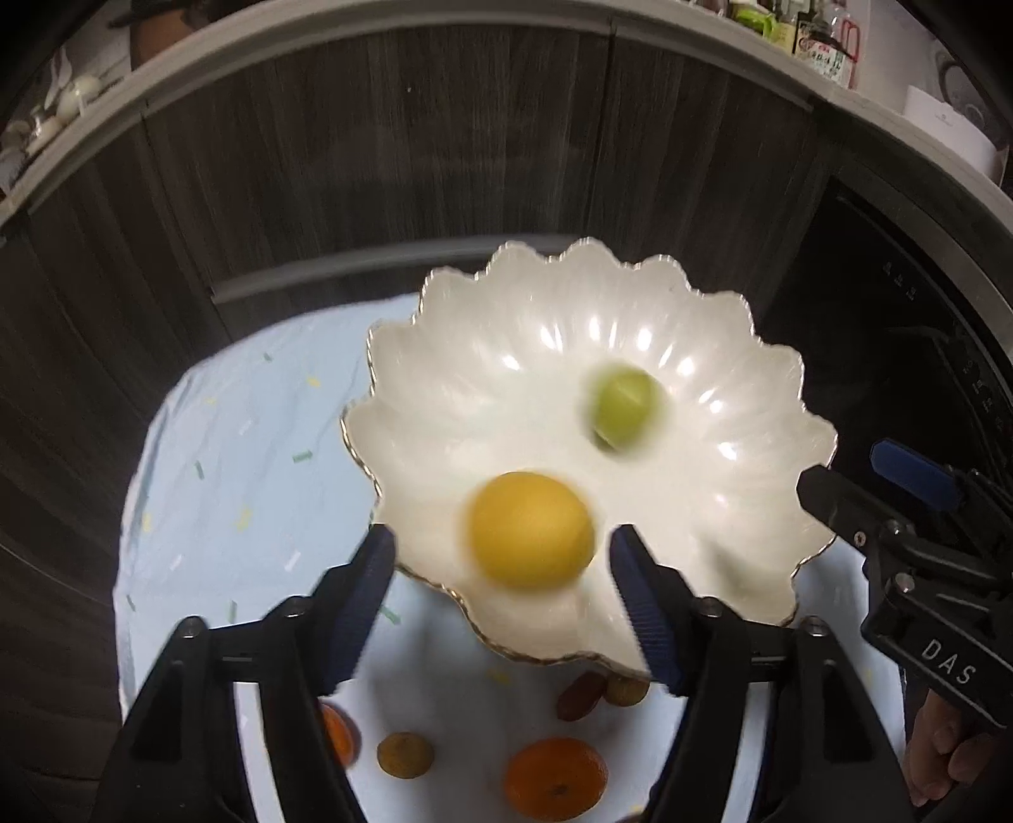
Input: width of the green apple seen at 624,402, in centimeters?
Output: Around 3.9cm, I'd say.
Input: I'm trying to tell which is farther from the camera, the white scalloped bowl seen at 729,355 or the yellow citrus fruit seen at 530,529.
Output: The white scalloped bowl, it's more distant.
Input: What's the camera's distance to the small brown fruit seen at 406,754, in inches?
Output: Roughly 5.1in.
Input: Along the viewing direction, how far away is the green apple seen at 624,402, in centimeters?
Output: Maybe 21.3cm.
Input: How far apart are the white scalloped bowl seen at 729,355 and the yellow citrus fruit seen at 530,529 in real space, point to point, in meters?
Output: ~0.201m
